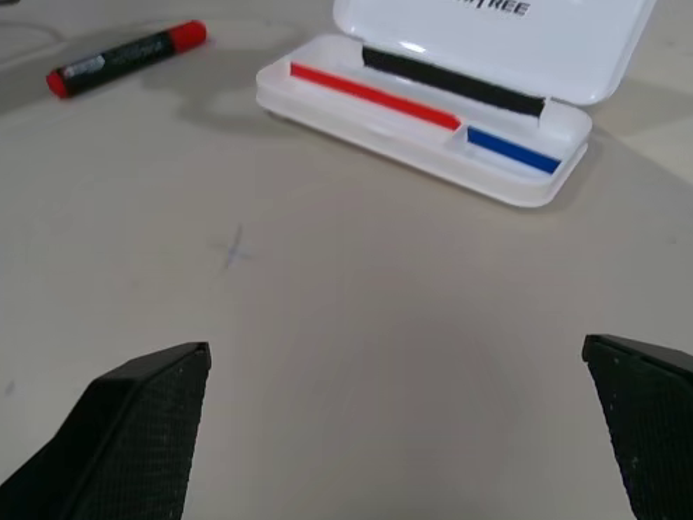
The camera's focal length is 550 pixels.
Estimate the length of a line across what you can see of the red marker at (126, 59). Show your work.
True size ≈ 12.5 cm
Edges: (49, 88), (206, 31)
Size in pixels = √((206 − 49)² + (88 − 31)²) = 167 px
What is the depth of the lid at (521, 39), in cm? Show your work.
True size ≈ 17.5 cm
Edges: (361, 39), (637, 39)
Size in pixels = 637 − 361 = 276 px
Distance from the camera = focal length × true size ÷ size in pixels = 550 × 17.5 ÷ 276 = 34.9 cm
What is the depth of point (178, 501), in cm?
8.4
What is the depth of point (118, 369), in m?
0.08
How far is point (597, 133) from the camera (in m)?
0.35
